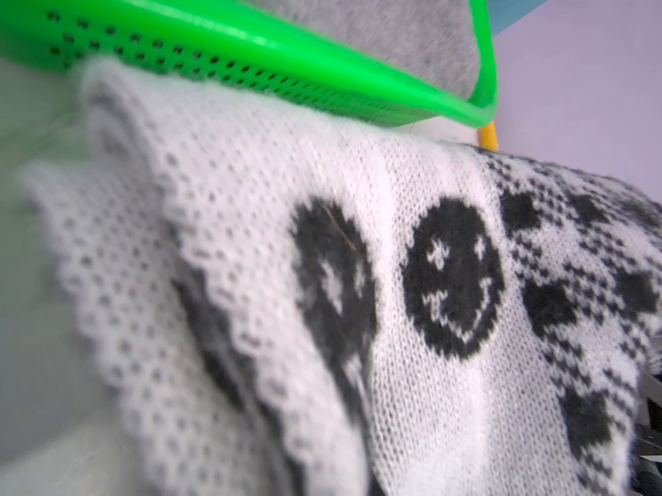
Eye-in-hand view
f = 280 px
For the spot at pixel 443,389 and the spot at pixel 312,438, how much farther from the camera is the first, in centimeters? Answer: Around 7.4 cm.
Tell me whether the spot at pixel 130,48 is closer to the camera than the spot at pixel 437,111. Yes or no? Answer: Yes.
What's the range from the camera to the spot at pixel 50,161, in centimeters? Answer: Around 11.6 cm.
The spot at pixel 437,168 — depth, in centimeters? Answer: Around 13.5 cm.
how far away is the spot at pixel 39,276 from the camera in this shot
Use centimeters. Answer: Around 11.1 cm.
Give an estimate of the distance between the spot at pixel 443,389 and the spot at pixel 437,168. Use centimeters. Answer: Around 9.4 cm.
